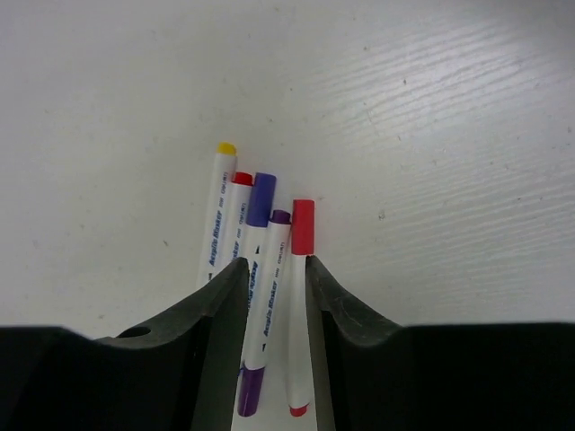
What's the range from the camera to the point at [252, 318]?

It's roughly 0.207m from the lens.

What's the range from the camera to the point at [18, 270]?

It's roughly 0.260m from the lens.

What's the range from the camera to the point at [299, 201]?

It's roughly 0.198m from the lens.

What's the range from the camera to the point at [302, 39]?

It's roughly 0.202m from the lens.

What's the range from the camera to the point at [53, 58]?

It's roughly 0.246m from the lens.

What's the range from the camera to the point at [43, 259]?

It's roughly 0.253m from the lens.

